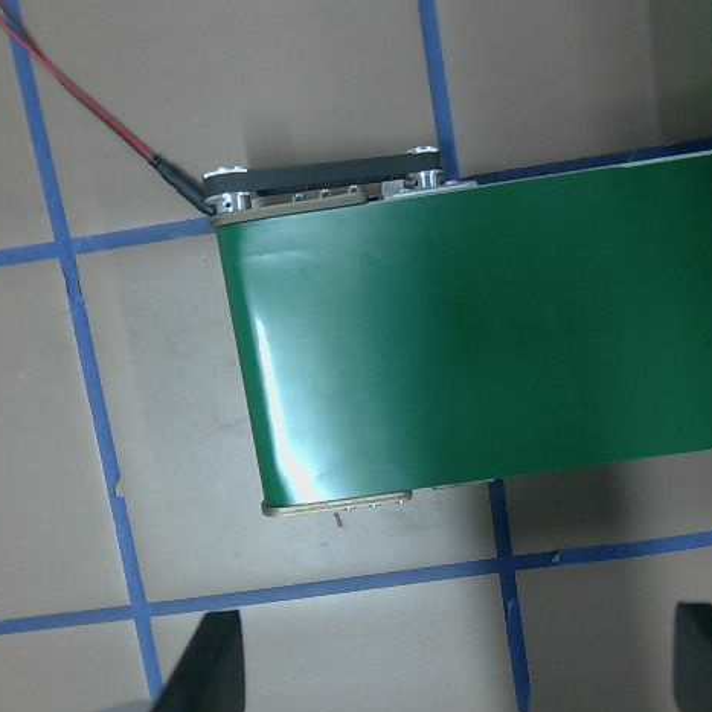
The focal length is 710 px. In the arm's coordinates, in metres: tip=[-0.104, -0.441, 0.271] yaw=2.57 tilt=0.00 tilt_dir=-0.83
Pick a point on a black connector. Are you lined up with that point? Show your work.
Black connector: pixel (185, 183)
Spot straight below the gripper: (426, 434)
Offset right in the image ≈ -0.138 m
Offset up in the image ≈ 0.141 m
Image right, in the arm's axes = (cos(yaw), sin(yaw)) = (cos(2.57), sin(2.57)) = (-0.841, 0.541)
Image up, in the arm's axes = (-sin(yaw), cos(yaw)) = (-0.541, -0.841)
Move = offset right × image right + offset up × image up = -0.138 × (-0.841, 0.541) + 0.141 × (-0.541, -0.841) = (0.040, -0.193) m
Goal = tip + move = (-0.104, -0.441) + (0.040, -0.193) = (-0.064, -0.634) m
Distance to move = √(0.040² + (-0.193)²) = 0.197 m
Lined up (within 0.02 m)? 0.197 ≥ 0.02, so no
